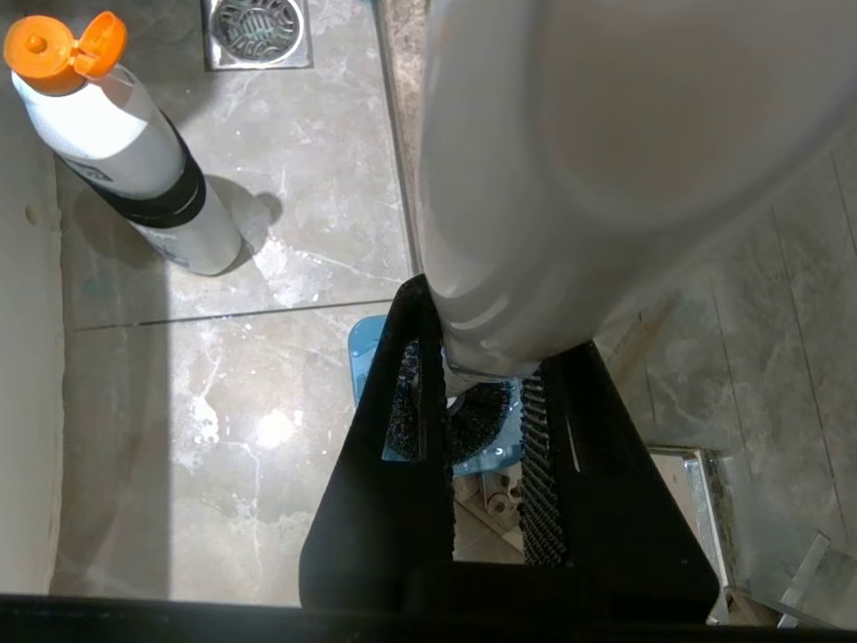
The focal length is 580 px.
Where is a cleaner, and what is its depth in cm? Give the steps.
Position in the image: (101, 123)
Edges: (74, 171), (167, 120)
Span in pixels = sqrt((167 - 74)^2 + (171 - 120)^2) = 106 px
Physical span ≈ 5.6 cm
Depth = focal length * physical span / span in pixels = 580 * 5.6 / 106 = 30.6 cm
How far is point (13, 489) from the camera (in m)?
0.399
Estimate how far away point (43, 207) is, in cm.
48.0
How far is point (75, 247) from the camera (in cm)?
50.4
